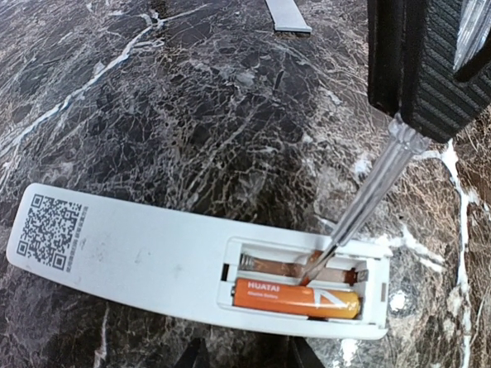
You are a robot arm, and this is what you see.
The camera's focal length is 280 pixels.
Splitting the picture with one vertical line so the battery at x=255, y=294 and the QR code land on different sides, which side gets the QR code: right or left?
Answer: left
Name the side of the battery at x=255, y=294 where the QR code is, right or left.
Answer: left
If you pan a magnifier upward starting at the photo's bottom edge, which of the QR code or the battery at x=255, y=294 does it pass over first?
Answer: the battery
